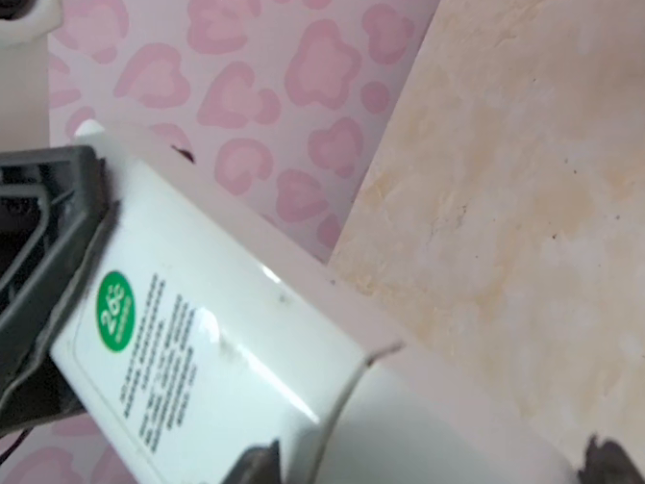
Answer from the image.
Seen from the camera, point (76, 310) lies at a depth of 6.1 in.
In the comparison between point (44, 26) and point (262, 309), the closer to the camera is point (262, 309).
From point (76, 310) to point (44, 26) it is 4.2 in.
